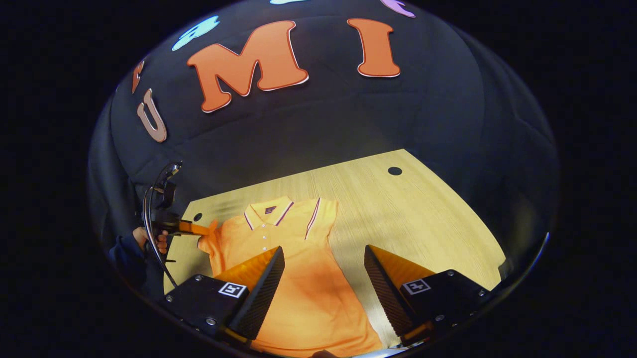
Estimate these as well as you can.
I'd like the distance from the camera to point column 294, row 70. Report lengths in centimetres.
34.0 cm from the camera.

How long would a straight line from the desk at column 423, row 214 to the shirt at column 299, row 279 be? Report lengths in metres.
The distance is about 0.369 m.

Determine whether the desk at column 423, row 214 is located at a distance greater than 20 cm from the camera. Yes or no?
Yes

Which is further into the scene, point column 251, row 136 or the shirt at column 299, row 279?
The farther one is point column 251, row 136.

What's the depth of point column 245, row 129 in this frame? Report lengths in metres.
That's 0.458 m.

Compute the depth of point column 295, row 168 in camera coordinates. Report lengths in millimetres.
622 mm from the camera.

